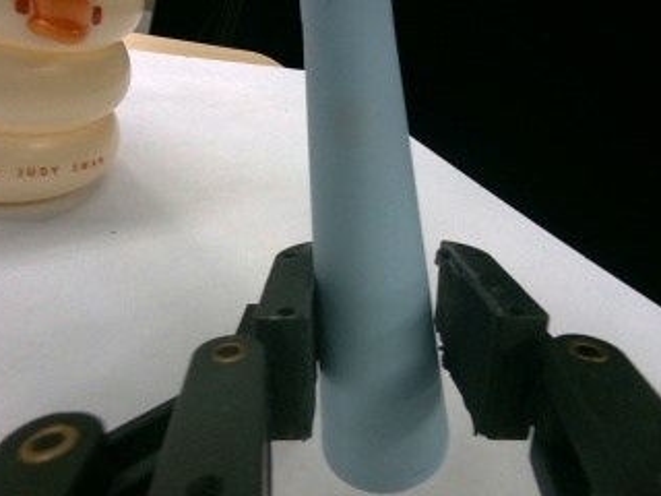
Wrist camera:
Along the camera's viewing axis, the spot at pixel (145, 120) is 0.290 meters out.
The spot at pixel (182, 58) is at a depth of 0.406 meters.
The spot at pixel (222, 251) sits 0.222 meters from the camera.
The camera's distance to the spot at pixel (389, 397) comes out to 0.088 meters.
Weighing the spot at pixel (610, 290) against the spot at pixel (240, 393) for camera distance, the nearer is the spot at pixel (240, 393).
